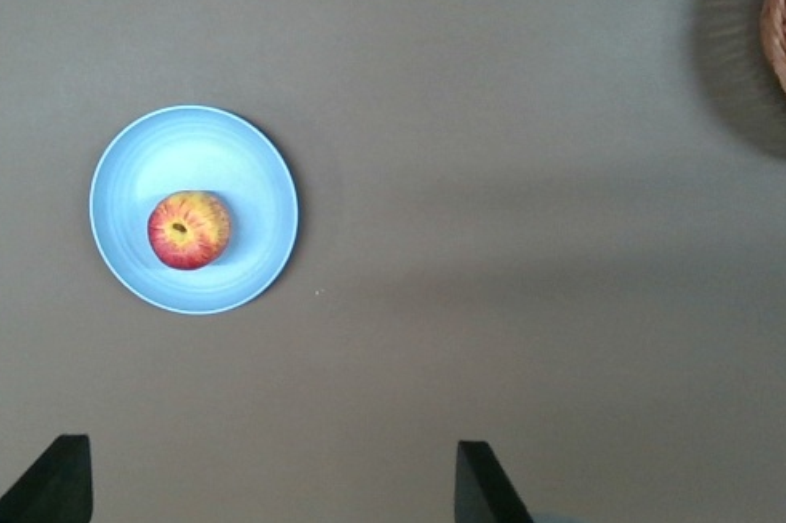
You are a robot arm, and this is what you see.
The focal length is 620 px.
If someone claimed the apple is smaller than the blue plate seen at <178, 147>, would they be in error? No
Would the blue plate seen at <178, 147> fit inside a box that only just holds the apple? No
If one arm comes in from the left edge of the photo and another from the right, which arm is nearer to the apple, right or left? Left
